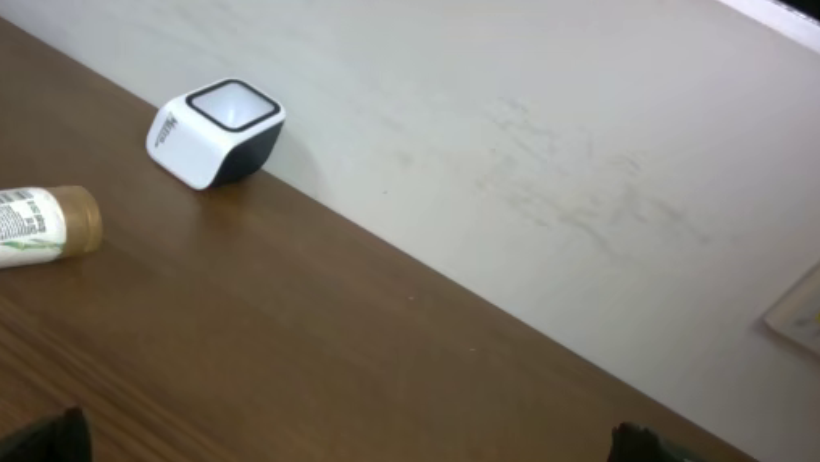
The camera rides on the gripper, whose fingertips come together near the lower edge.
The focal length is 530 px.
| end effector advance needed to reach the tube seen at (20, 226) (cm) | 21.2 |
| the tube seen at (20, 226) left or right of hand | left |
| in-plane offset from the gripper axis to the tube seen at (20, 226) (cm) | left by 18.7 / down by 4.0 |
